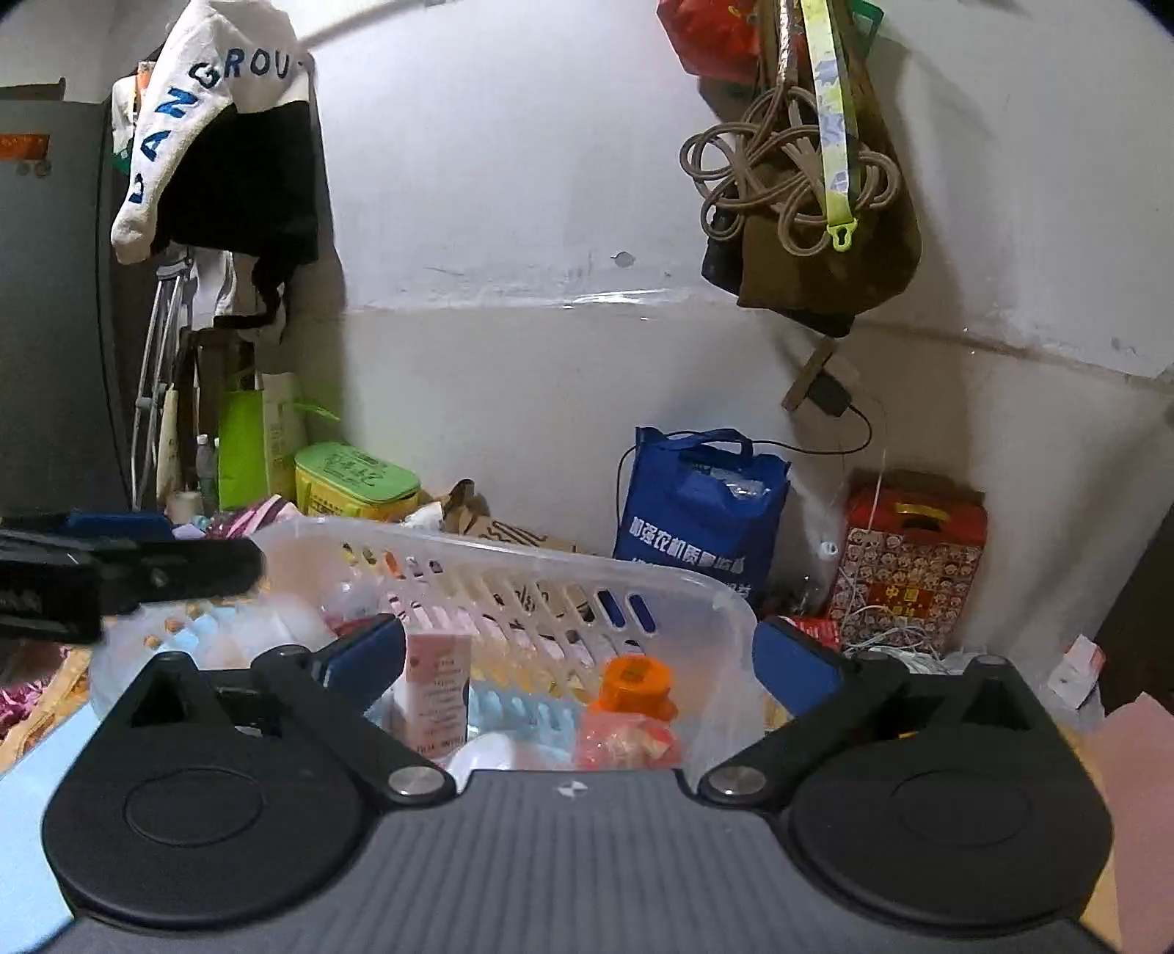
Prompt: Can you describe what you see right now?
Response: My open gripper is in front of a translucent plastic basket holding assorted small items, with bags, boxes and hanging clothes along a pale wall behind it.

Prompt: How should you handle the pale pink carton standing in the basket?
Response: Grip it gently by its sides so the carton isn't crushed, then lift it straight up clear of the basket's rim.

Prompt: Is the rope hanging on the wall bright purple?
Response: No, the coiled rope hanging on the wall is brown.

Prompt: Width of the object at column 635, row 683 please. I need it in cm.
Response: 3.3

